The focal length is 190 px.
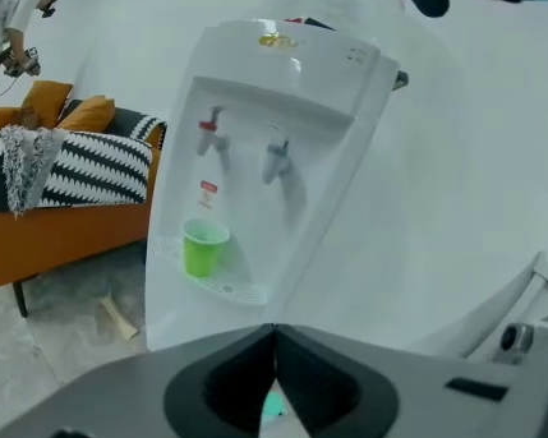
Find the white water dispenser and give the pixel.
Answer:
[279, 148]

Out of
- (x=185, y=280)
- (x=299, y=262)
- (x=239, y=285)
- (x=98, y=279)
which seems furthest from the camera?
(x=98, y=279)

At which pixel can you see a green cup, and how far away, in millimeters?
(205, 250), 258 millimeters

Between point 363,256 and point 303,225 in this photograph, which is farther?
point 363,256

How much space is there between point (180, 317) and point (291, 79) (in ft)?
1.556

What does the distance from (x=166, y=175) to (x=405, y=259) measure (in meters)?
0.621

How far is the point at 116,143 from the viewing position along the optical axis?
1.593ft

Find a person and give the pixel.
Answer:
[12, 13]

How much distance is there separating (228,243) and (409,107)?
0.560m

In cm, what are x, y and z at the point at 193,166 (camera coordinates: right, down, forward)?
(-13.8, -9.1, 31.4)

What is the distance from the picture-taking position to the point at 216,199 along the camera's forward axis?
0.315 metres

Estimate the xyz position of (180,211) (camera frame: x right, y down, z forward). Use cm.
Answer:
(-17.3, -1.6, 33.9)

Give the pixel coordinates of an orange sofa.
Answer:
(63,230)

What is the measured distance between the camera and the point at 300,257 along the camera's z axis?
25.4 centimetres

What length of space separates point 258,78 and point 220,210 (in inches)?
8.04

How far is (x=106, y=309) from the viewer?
0.528 metres

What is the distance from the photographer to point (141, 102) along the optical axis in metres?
0.733

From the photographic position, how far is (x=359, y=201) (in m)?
0.506

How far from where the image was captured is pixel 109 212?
54.3 centimetres

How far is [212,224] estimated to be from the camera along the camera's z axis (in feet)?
1.025

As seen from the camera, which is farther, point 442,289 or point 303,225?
point 442,289
